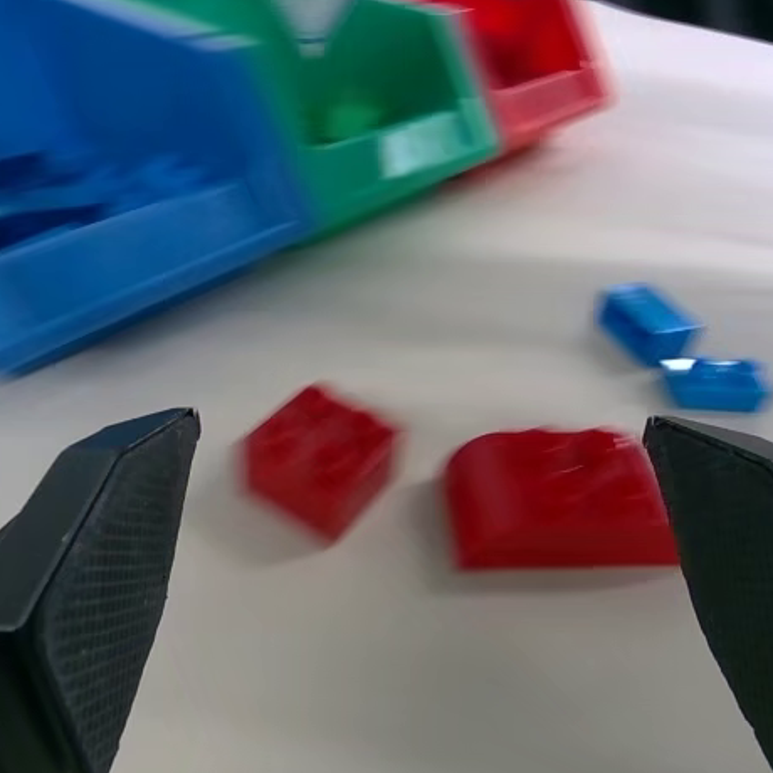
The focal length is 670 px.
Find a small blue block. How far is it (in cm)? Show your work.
Pixel: (641, 320)
Edges: (603, 291), (683, 353)
Span in the image = √((683 − 603)² + (353 − 291)²) = 101 px
Real span ≈ 3.6 cm
Depth = focal length × real span / span in the image = 670 × 3.6 / 101 = 23.9 cm
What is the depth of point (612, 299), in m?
0.245
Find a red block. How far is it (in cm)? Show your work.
Pixel: (536, 499)
Edges: (558, 432), (561, 566)
Span in the image = √((561 − 558)² + (566 − 432)²) = 134 px
Real span ≈ 3.3 cm
Depth = focal length × real span / span in the image = 670 × 3.3 / 134 = 16.5 cm
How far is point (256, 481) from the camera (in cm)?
17.1
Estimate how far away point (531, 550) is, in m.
0.157
